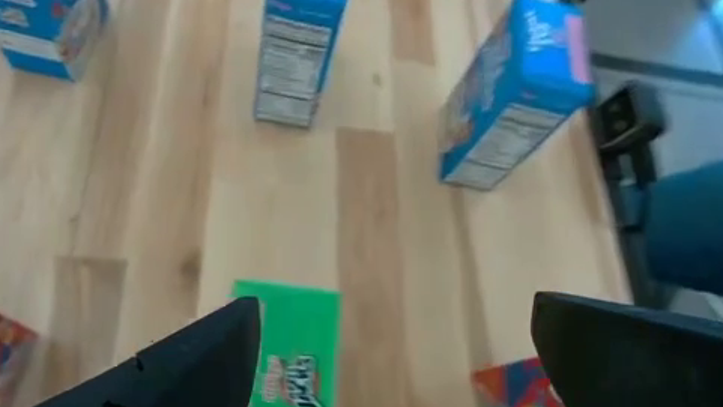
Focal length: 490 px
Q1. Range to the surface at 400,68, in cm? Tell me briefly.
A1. Maybe 41.9 centimetres.

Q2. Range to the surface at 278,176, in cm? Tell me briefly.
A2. Maybe 34.6 centimetres.

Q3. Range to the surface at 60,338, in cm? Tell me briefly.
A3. Maybe 26.5 centimetres.

